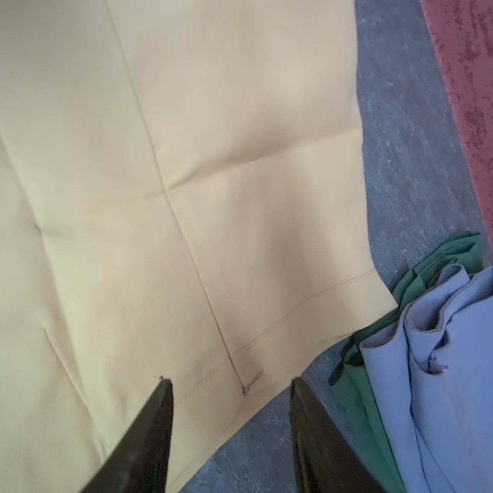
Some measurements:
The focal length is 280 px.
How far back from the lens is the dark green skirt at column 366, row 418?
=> 248 mm
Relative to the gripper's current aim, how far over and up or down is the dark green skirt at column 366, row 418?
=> right 124 mm and down 156 mm
